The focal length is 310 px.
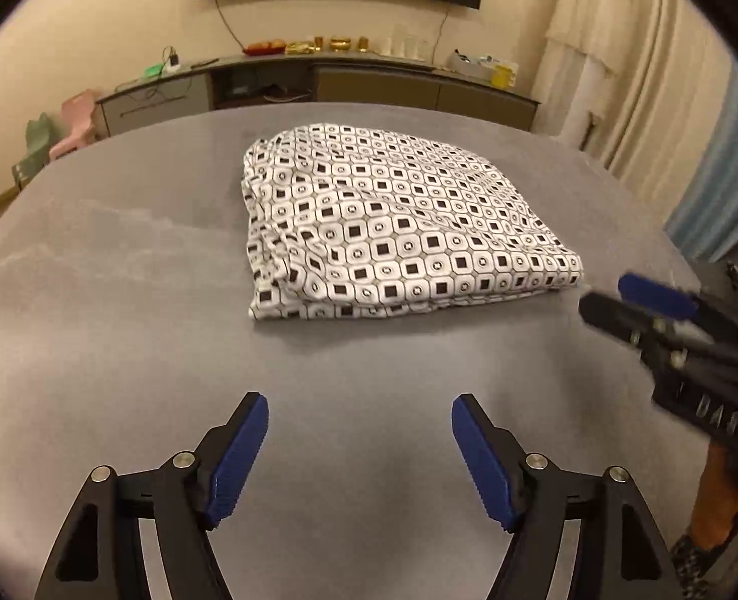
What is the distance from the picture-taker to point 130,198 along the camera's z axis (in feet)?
0.937

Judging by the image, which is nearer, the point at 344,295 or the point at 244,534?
the point at 244,534

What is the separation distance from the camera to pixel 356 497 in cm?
15.0

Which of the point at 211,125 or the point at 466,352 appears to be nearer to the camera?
the point at 466,352

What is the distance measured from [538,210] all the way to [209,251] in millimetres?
382

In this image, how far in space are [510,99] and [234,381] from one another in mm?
1854

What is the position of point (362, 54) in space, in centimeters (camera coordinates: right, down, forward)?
(-2.3, -128.7, 126.4)

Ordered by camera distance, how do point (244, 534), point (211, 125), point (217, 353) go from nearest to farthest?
point (244, 534)
point (217, 353)
point (211, 125)

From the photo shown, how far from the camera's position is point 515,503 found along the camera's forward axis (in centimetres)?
6.1

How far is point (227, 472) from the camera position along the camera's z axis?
71 millimetres

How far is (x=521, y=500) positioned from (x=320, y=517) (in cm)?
12.3

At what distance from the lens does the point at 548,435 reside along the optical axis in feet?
0.593

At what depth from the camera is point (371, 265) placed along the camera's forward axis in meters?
0.218

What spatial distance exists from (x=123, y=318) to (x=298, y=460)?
0.177 meters

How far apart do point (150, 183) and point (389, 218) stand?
31.2cm

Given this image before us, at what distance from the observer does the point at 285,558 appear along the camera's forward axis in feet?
0.400

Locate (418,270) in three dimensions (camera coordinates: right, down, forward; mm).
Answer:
(35, -21, 219)

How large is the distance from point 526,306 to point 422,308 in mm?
100

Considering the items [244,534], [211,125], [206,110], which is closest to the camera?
[244,534]

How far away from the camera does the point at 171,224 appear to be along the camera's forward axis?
0.261m

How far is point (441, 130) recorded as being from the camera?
0.468m

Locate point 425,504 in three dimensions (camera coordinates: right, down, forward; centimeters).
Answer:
(3.4, 11.7, 15.1)

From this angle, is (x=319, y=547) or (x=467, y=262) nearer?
(x=319, y=547)
